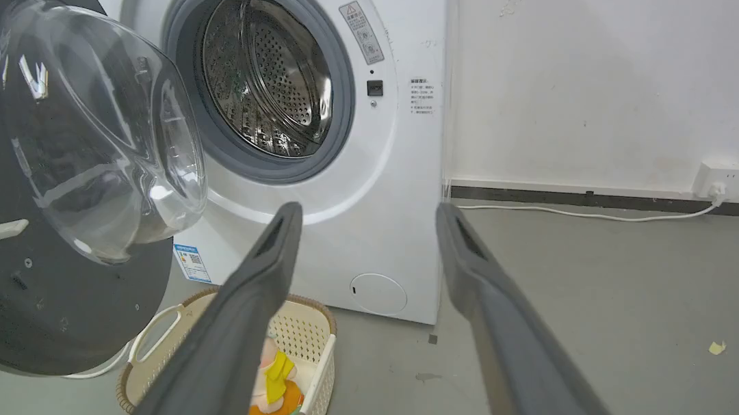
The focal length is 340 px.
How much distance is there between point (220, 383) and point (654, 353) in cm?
80.8

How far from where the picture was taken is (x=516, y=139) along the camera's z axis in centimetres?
96.2

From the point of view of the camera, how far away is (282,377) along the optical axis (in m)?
0.515

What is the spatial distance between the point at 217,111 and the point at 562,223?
92.8cm

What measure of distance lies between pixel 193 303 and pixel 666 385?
82.2cm

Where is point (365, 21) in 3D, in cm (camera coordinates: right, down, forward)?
(-0.6, -24.1, 42.1)

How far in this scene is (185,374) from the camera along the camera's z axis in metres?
0.060

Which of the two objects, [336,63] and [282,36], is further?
[282,36]

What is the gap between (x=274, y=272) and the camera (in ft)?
0.279

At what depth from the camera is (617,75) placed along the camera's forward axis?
2.679 ft

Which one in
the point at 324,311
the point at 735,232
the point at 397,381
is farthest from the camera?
the point at 735,232

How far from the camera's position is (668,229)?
89.5cm

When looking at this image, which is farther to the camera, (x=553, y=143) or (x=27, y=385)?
(x=553, y=143)

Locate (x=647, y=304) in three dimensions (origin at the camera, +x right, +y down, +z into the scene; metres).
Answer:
(0.576, 0.202, 0.702)

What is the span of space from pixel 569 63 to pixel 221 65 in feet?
2.711

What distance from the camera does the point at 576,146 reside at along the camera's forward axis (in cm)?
93.1

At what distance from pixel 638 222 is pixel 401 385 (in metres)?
0.807

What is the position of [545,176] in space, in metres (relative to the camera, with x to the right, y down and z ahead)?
(0.517, -0.095, 0.997)

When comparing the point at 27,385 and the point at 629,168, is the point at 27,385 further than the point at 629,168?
No

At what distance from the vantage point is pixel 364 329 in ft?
2.317

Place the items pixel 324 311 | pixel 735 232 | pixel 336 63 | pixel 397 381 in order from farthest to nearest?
pixel 735 232 > pixel 397 381 > pixel 324 311 > pixel 336 63

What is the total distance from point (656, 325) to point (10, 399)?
4.161 ft

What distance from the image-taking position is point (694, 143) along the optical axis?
0.850m
